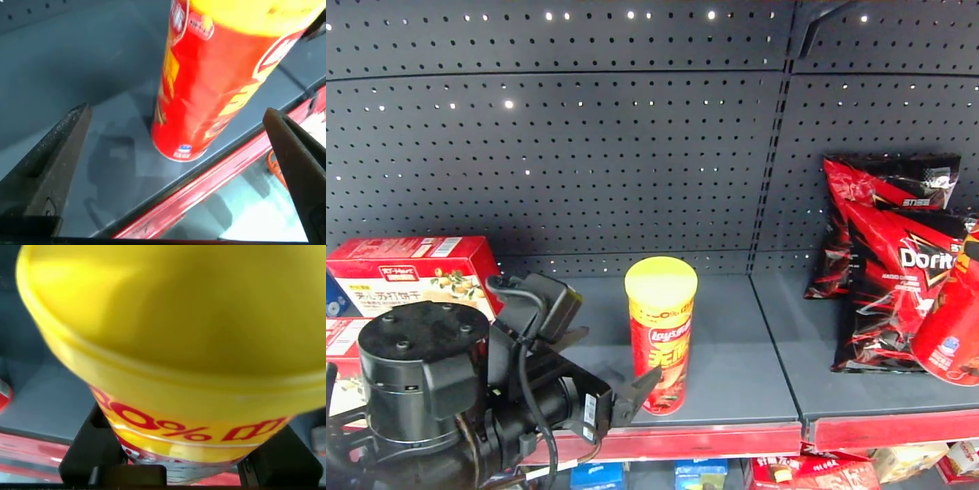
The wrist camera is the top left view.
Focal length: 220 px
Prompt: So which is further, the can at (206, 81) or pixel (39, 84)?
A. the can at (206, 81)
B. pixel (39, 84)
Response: B

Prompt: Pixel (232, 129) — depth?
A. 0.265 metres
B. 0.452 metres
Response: A

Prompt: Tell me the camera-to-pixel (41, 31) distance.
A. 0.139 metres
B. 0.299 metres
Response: B

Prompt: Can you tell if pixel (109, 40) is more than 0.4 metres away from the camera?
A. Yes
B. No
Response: B

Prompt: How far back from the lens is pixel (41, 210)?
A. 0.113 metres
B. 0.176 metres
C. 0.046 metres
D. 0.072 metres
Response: D

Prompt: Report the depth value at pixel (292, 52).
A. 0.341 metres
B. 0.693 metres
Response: A

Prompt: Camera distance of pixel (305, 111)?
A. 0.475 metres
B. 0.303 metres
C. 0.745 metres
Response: B

